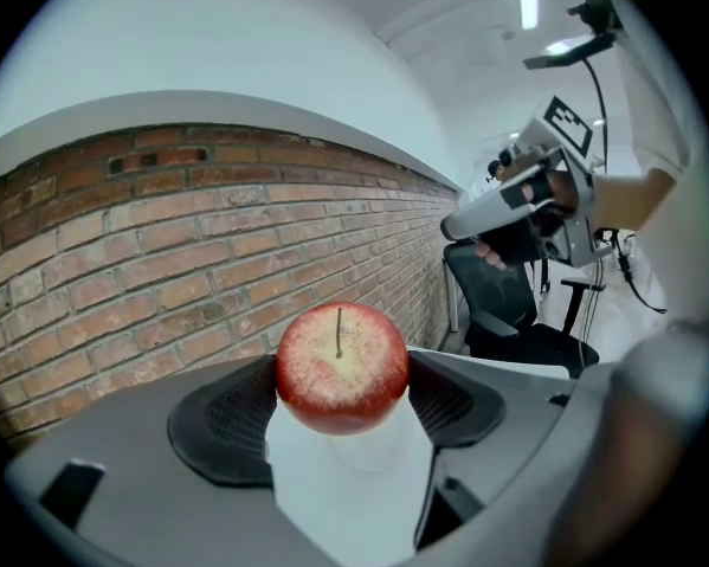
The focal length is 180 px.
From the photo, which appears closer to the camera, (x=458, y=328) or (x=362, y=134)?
(x=362, y=134)

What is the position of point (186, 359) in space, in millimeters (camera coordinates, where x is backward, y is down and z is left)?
(-254, 155, 326)

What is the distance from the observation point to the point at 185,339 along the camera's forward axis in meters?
0.256

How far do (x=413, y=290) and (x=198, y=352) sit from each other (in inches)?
37.82

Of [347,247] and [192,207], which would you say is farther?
[347,247]

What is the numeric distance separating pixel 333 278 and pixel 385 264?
307mm

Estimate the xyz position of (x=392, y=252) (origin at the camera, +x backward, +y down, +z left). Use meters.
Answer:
(-0.818, -0.143, -0.178)

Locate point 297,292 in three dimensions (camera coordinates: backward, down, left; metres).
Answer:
(-0.454, 0.026, 0.149)

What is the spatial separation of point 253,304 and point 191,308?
0.436 ft

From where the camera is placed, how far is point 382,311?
74.7 centimetres

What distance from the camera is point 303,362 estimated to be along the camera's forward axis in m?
0.073

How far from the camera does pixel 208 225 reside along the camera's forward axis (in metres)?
0.290

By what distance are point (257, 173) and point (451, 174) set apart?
2.013 meters

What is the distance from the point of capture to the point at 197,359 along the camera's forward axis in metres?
0.270

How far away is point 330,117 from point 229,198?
0.332 metres

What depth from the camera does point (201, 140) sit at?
24.5cm

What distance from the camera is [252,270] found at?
366mm

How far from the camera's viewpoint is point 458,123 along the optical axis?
2024 millimetres

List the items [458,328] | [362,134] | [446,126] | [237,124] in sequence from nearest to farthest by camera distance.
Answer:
1. [237,124]
2. [362,134]
3. [458,328]
4. [446,126]

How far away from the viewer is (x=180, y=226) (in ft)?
0.812

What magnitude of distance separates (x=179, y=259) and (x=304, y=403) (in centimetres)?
37.5

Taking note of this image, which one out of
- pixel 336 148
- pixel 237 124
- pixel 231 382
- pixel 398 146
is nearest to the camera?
pixel 231 382

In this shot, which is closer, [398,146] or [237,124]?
[237,124]
